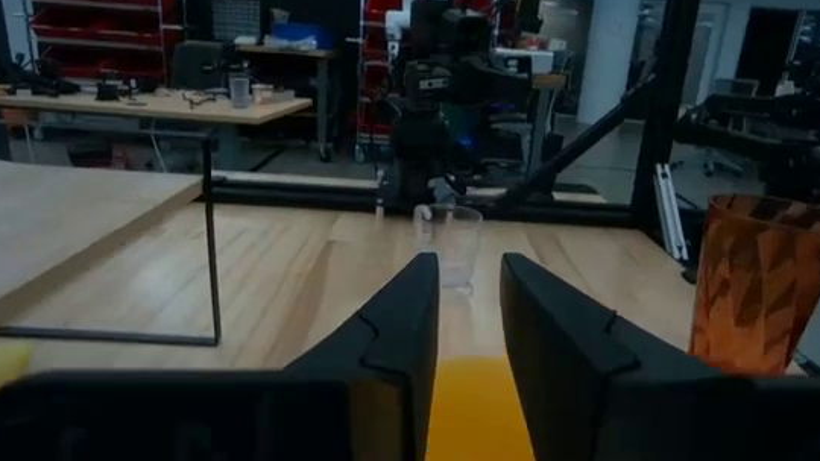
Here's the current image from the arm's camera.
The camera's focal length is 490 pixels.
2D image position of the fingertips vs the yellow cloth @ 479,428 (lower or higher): higher
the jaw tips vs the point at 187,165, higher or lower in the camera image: lower
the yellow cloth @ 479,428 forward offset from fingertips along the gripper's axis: 9.9 centimetres
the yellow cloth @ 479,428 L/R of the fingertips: right
